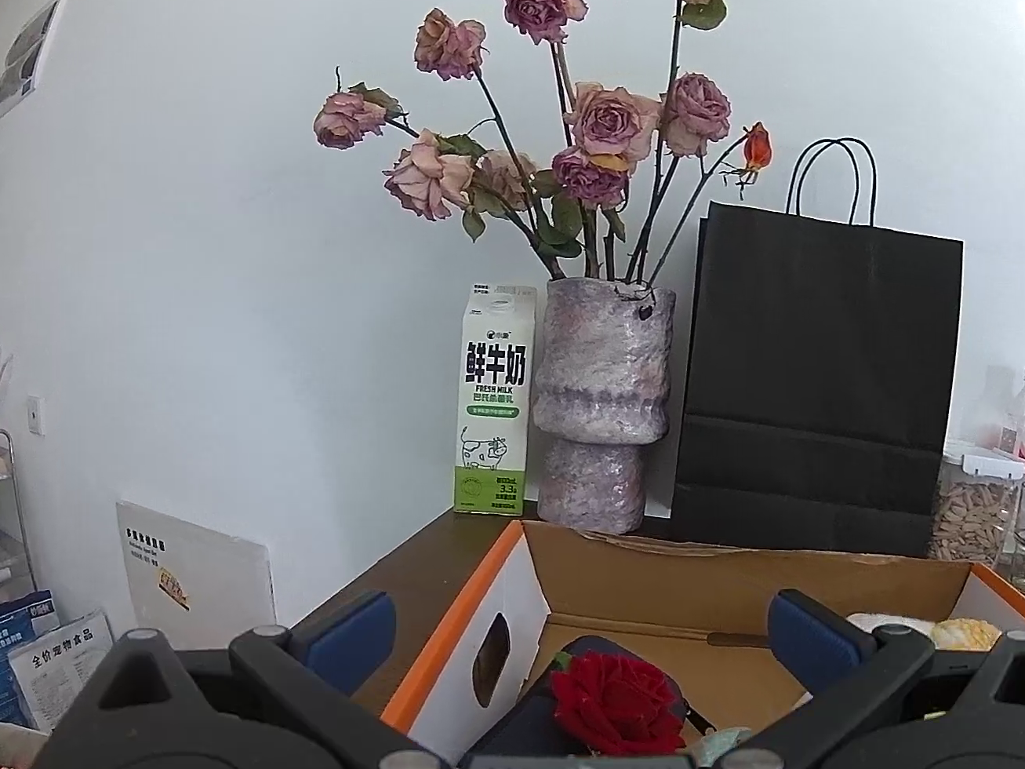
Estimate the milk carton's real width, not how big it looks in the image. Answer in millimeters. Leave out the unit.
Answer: 71
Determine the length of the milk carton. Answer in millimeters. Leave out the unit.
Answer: 234
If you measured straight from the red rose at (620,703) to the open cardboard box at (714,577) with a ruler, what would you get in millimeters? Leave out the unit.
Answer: 177
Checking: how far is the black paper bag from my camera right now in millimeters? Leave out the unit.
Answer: 495
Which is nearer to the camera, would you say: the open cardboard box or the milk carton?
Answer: open cardboard box
